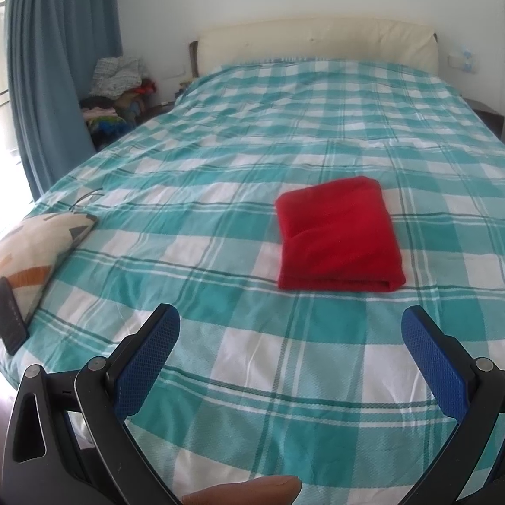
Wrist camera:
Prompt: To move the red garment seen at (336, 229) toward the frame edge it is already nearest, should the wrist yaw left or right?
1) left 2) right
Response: 1

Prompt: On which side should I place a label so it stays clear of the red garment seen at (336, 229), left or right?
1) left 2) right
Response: 1

